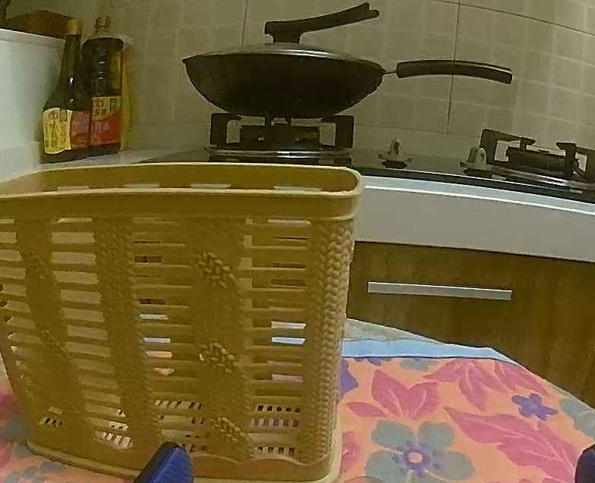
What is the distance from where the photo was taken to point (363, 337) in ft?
1.20

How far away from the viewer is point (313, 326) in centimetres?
18.2

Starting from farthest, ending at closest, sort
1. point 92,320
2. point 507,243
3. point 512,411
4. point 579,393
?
point 579,393
point 507,243
point 512,411
point 92,320

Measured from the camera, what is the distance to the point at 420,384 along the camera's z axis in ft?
0.97

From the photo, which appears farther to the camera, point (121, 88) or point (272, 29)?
point (121, 88)

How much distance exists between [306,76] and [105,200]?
1.616ft

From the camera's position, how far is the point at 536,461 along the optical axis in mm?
216

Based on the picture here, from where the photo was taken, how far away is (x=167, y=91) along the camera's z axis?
100.0 centimetres

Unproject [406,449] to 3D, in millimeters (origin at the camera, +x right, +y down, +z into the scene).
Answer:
(58, 115, 234)

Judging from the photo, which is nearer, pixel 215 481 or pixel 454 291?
pixel 215 481

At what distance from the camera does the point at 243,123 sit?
29.56 inches

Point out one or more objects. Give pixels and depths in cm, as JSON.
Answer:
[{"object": "basket", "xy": [166, 323], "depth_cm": 18.4}, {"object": "flowered tablecloth", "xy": [502, 436], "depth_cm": 24.0}]

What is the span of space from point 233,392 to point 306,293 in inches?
2.22

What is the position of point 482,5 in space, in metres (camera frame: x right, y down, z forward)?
(0.371, -0.539, 0.879)

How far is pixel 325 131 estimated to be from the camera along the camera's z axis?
2.444 ft

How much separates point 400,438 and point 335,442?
0.129 ft

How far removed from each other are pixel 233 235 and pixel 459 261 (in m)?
0.31

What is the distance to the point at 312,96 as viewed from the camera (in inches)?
25.39
